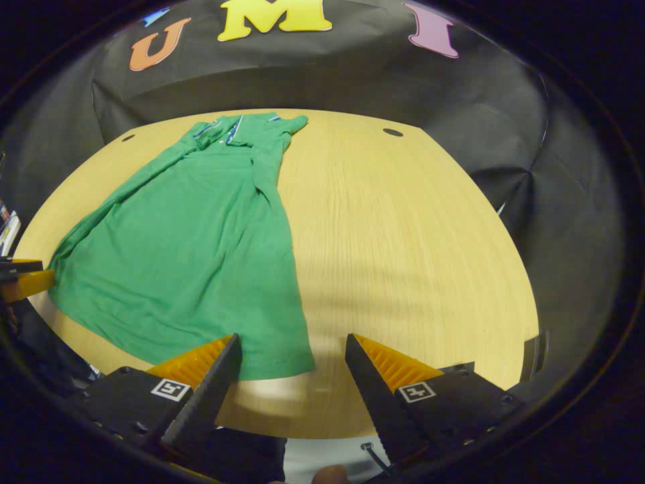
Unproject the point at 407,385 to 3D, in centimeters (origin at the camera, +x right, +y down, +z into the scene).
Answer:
(4.4, 7.6, 7.5)

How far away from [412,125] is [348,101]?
0.743ft

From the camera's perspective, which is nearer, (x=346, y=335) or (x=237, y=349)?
(x=237, y=349)

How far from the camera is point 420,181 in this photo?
0.33 metres

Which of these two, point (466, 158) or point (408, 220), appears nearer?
point (408, 220)

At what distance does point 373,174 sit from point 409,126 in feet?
1.48

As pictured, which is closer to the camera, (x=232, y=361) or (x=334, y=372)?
(x=232, y=361)

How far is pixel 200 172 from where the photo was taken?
27.7 cm

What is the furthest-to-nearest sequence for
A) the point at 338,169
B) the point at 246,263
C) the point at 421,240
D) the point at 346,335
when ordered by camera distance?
1. the point at 338,169
2. the point at 421,240
3. the point at 246,263
4. the point at 346,335

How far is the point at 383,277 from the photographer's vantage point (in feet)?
0.66

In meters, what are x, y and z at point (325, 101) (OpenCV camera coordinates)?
(0.026, -0.484, 0.521)

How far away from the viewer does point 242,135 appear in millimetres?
353

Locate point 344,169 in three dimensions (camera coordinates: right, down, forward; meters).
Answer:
(0.036, -0.127, 0.318)

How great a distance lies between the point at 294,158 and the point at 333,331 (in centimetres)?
29.0

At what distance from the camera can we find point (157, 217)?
0.21 m

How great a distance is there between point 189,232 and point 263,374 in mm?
178

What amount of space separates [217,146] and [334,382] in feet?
1.43

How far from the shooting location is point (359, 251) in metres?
0.22

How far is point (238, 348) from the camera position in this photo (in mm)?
131

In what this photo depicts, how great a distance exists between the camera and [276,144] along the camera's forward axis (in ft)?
1.11

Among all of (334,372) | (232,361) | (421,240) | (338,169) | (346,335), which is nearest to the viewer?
(232,361)

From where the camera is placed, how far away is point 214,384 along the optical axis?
0.08m

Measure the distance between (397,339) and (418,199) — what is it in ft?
0.74
